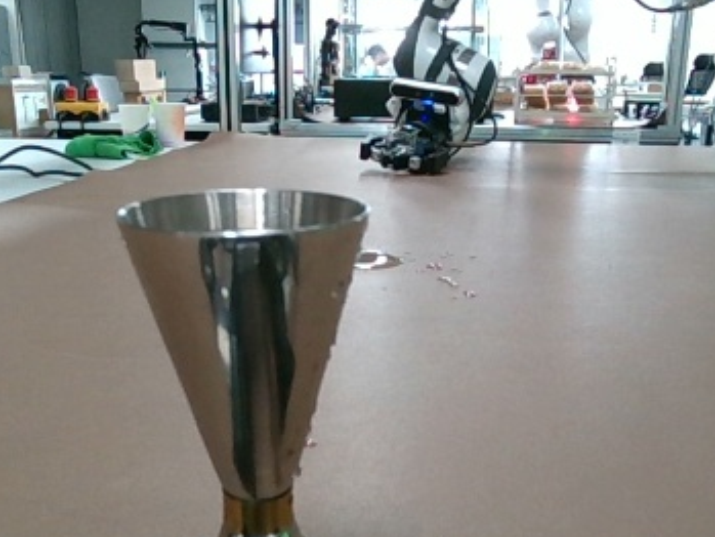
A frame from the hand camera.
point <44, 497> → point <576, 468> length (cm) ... 19.4
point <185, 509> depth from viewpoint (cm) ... 26.7
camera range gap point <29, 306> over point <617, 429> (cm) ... 17.0
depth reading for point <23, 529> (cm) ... 25.4
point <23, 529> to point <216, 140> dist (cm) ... 151.5
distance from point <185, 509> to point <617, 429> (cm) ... 18.1
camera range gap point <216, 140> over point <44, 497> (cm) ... 144.0
